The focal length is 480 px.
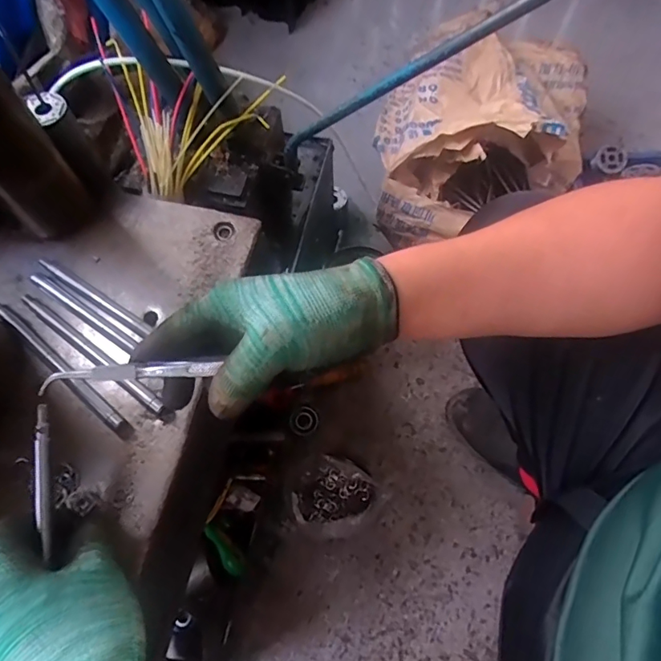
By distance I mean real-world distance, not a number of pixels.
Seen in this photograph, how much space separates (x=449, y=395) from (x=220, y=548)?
1.436 feet

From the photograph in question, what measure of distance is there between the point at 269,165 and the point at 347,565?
58.2cm

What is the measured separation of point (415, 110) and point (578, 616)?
0.743m

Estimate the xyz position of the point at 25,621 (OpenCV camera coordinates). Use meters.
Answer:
(-0.157, 0.149, 0.249)

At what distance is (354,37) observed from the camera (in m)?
1.202

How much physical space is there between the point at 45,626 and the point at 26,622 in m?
0.010

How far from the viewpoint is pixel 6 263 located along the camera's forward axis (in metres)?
0.433

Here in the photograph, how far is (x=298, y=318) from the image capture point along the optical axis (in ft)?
0.926

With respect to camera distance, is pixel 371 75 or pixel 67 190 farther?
pixel 371 75

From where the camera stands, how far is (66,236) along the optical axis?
0.435 metres

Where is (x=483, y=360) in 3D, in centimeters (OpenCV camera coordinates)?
(15.4, 3.0, 48.7)

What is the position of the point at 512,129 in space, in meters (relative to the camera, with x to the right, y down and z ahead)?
(0.276, -0.304, 0.732)

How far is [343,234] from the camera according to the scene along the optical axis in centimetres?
96.7

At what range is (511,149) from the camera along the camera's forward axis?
0.807 m

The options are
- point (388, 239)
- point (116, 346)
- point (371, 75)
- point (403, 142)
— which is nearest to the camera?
point (116, 346)

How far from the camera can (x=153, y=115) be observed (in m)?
0.527

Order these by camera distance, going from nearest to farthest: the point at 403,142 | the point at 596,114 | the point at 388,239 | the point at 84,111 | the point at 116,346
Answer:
the point at 116,346 < the point at 84,111 < the point at 403,142 < the point at 388,239 < the point at 596,114

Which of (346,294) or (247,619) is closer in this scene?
(346,294)

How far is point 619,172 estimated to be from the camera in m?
0.811

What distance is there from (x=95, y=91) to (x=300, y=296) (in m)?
0.571

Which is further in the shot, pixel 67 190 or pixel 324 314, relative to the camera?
pixel 67 190

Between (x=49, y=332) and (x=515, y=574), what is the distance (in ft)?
1.525

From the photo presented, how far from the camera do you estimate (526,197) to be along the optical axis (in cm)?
42.8
